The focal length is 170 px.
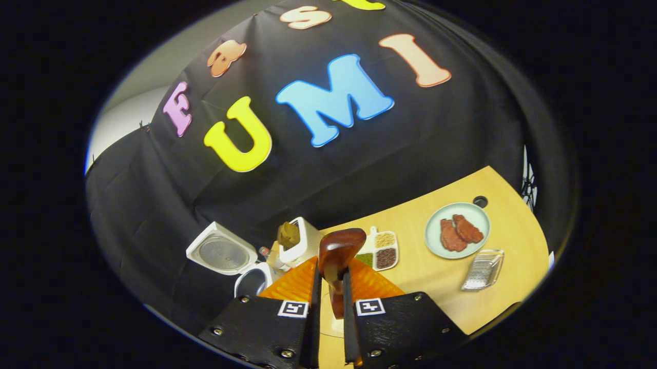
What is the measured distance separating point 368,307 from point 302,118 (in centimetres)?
59.7

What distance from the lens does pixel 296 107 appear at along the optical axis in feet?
1.67

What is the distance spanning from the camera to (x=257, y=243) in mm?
878

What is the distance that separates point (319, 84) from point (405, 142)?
387mm

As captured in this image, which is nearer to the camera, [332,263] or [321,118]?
[332,263]

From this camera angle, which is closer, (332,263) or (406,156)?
(332,263)

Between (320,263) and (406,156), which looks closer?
(320,263)

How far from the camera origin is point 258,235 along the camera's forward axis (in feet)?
2.86

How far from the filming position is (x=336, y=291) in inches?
4.57

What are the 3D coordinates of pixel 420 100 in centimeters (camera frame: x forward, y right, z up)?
(44.1, 32.3, 35.7)

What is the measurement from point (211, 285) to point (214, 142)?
1178 mm

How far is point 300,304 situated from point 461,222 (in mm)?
489

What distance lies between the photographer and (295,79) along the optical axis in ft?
1.47

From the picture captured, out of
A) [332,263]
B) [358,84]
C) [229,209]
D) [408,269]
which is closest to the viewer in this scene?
[332,263]

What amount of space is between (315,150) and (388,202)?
396 mm

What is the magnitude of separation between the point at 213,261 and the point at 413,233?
0.73 m

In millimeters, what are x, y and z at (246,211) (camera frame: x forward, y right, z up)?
(782, -440, -142)

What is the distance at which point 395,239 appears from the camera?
1.550ft

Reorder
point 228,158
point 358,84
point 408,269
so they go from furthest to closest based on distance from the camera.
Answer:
point 228,158, point 358,84, point 408,269

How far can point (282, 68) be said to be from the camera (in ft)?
1.38

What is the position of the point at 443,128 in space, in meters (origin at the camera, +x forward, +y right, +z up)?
(0.477, 0.432, 0.257)

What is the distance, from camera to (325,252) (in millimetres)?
94

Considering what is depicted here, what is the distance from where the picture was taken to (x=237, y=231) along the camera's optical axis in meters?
0.84
